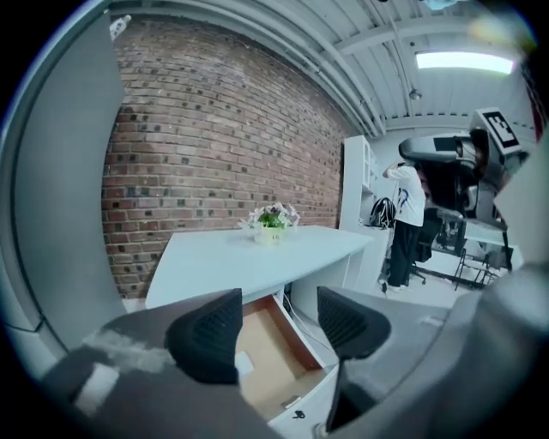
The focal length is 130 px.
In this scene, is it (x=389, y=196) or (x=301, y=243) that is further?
(x=389, y=196)

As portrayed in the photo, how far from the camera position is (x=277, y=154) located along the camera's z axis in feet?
3.03

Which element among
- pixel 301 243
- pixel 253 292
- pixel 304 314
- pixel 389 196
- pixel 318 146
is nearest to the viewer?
pixel 253 292

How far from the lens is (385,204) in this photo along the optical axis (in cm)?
127.7

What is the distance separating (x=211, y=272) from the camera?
298 mm

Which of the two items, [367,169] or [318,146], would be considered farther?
[367,169]

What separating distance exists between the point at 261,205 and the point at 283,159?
0.42 metres

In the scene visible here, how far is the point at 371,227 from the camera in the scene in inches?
49.78

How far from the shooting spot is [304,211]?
3.927 ft

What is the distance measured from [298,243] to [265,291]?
33.2 centimetres

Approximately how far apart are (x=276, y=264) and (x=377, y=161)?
2.54 metres

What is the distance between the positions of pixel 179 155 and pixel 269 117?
0.69m

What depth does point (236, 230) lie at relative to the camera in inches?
31.36

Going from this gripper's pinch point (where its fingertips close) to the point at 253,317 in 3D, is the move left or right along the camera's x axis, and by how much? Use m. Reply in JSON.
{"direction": "left", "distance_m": 0.086}

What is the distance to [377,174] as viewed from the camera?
1807 mm

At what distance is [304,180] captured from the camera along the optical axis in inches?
44.82

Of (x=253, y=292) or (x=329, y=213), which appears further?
(x=329, y=213)

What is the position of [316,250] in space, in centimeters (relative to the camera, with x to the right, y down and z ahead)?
(17.0, 12.4, 51.5)

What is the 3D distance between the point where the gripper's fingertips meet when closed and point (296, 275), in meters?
0.24

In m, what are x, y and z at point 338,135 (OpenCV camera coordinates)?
(0.818, -1.119, 1.420)

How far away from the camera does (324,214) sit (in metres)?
1.41

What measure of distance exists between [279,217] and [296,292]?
800mm

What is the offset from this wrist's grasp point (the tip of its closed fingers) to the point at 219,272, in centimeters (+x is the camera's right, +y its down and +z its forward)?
(-15.4, 7.9, 19.5)

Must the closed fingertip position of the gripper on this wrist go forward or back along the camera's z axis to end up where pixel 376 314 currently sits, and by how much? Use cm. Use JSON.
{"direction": "back", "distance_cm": 6.6}

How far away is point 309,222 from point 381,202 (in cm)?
99.5

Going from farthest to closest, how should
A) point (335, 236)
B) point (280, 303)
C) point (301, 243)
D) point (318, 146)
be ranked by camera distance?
point (318, 146) → point (335, 236) → point (301, 243) → point (280, 303)

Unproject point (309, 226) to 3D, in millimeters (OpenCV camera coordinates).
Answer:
(304, 53, 1157)
